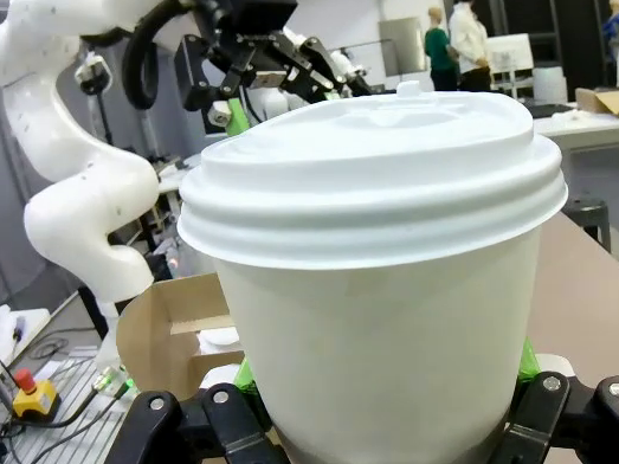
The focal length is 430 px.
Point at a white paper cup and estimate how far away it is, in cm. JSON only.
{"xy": [367, 226], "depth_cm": 6.3}
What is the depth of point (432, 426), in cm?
8.1
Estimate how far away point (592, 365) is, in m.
0.380
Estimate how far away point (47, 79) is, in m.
0.538
